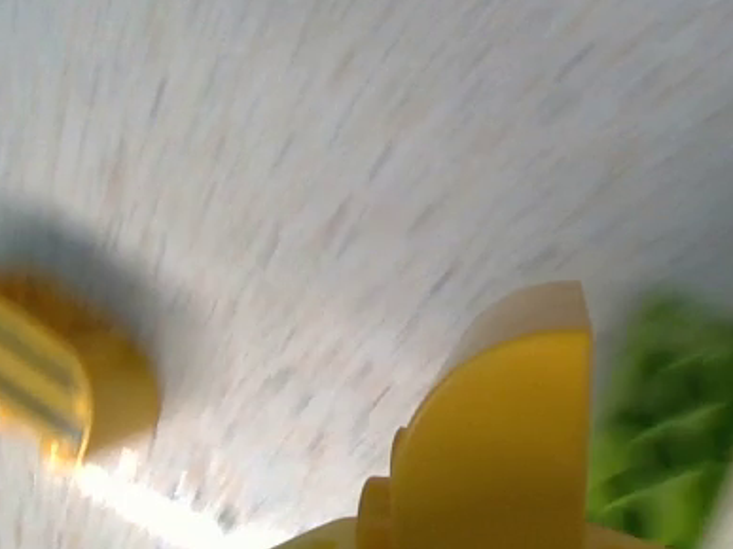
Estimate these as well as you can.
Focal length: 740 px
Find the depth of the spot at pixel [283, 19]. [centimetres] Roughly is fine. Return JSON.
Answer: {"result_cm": 19}
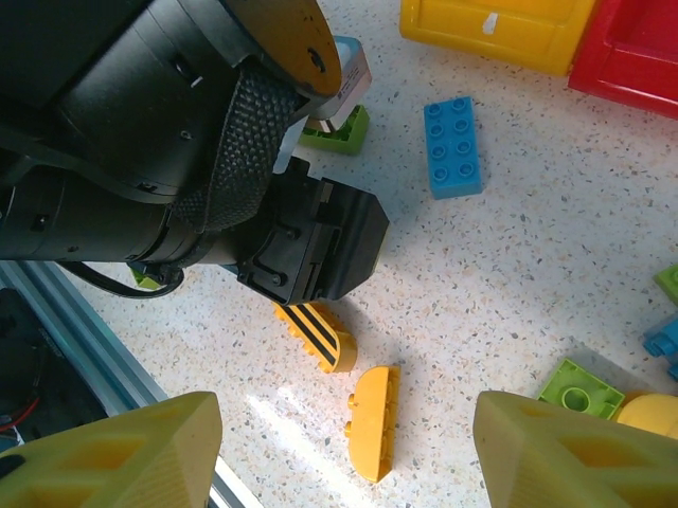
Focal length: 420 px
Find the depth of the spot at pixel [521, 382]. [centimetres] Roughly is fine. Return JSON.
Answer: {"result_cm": 24}
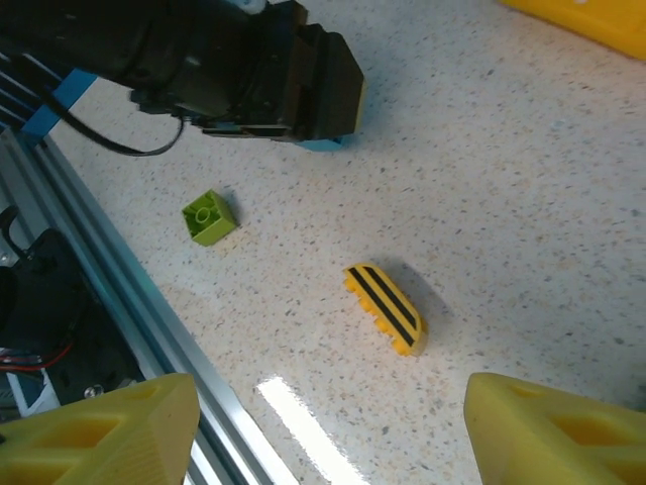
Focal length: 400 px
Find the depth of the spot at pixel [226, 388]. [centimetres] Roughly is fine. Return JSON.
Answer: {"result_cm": 28}
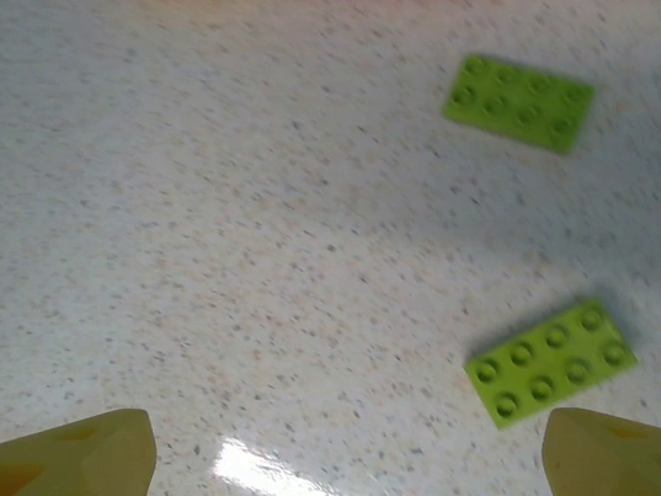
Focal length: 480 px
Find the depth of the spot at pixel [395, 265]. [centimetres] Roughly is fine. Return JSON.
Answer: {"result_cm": 25}
